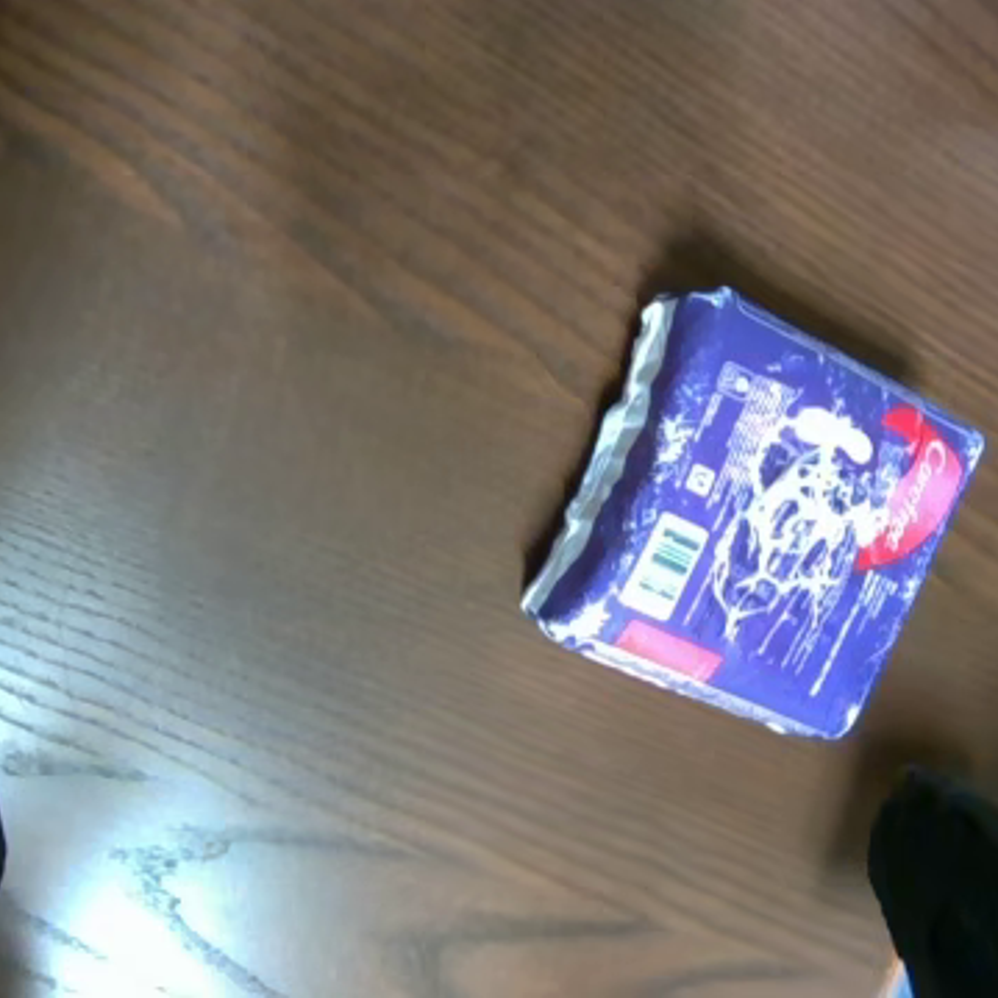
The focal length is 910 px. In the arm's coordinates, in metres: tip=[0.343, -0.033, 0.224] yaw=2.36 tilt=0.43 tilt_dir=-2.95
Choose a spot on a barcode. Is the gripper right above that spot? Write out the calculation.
Barcode: pixel (663, 571)
Spot straight below the gripper: (261, 527)
Gap right in the picture ≈ 0.125 m
Gap up in the picture ≈ -0.010 m
Picture right, in the arm's axes = (cos(yaw), sin(yaw)) = (cos(2.36), sin(2.36)) = (-0.710, 0.704)
Picture up, in the arm's axes = (-sin(yaw), cos(yaw)) = (-0.704, -0.710)
Move = gap right × picture right + gap up × picture up = 0.125 × (-0.710, 0.704) + (-0.010) × (-0.704, -0.710) = (-0.082, 0.095) m
New position = tip + move = (0.343, -0.033) + (-0.082, 0.095) = (0.261, 0.062) m
Length of the move = √((-0.082)² + 0.095²) = 0.125 m
Lined up (within 0.02 m)? 0.125 ≥ 0.02, so no
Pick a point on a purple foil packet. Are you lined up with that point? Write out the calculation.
Purple foil packet: pixel (774, 482)
Spot straight below the gripper: (261, 527)
Gap right in the picture ≈ 0.163 m
Gap up in the picture ≈ 0.020 m
Picture right, in the arm's axes = (cos(yaw), sin(yaw)) = (cos(2.36), sin(2.36)) = (-0.710, 0.704)
Picture up, in the arm's axes = (-sin(yaw), cos(yaw)) = (-0.704, -0.710)
Move = gap right × picture right + gap up × picture up = 0.163 × (-0.710, 0.704) + 0.020 × (-0.704, -0.710) = (-0.130, 0.101) m
New position = tip + move = (0.343, -0.033) + (-0.130, 0.101) = (0.213, 0.068) m
Length of the move = √((-0.130)² + 0.101²) = 0.165 m
Lined up (within 0.02 m)? 0.165 ≥ 0.02, so no
